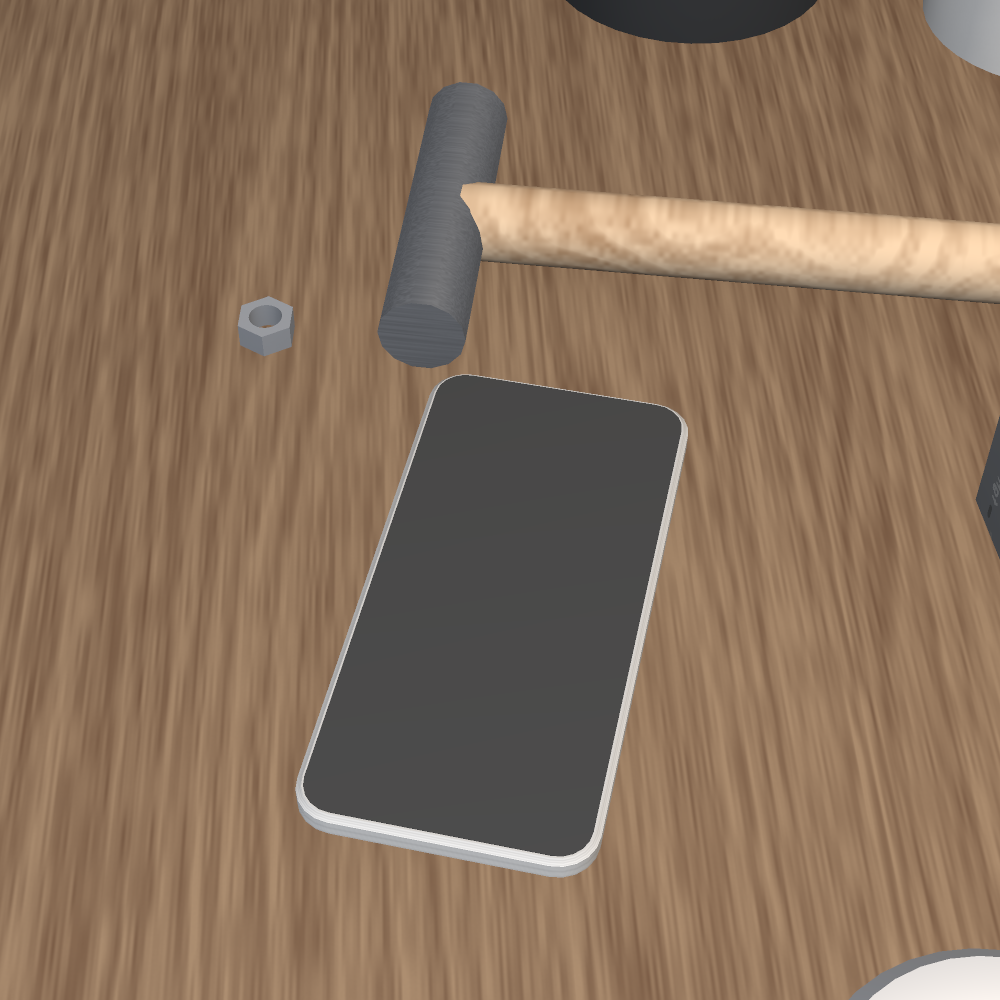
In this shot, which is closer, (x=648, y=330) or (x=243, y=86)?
(x=648, y=330)

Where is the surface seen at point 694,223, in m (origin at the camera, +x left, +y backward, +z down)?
(-0.061, -0.598, -0.086)

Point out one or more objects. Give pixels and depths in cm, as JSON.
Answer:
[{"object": "phone", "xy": [500, 629], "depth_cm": 51.1}, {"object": "nut", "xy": [263, 317], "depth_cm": 59.9}]

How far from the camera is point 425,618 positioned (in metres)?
0.514

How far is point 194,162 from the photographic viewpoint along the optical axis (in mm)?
655

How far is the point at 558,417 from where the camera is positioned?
1.850 feet

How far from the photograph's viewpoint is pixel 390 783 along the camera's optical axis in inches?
18.86

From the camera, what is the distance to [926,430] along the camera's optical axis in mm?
573

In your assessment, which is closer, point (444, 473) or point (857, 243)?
point (444, 473)

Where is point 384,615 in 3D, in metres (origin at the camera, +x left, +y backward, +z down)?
(0.031, -0.514, 0.031)

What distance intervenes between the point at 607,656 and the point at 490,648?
0.102 ft

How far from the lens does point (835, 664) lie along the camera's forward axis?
0.515m

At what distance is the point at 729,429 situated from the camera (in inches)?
22.54

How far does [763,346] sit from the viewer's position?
23.47 inches

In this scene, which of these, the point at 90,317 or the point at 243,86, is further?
the point at 243,86

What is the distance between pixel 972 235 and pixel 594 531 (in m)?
0.161

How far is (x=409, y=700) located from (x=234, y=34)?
1.032ft

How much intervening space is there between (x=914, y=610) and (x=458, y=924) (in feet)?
0.517
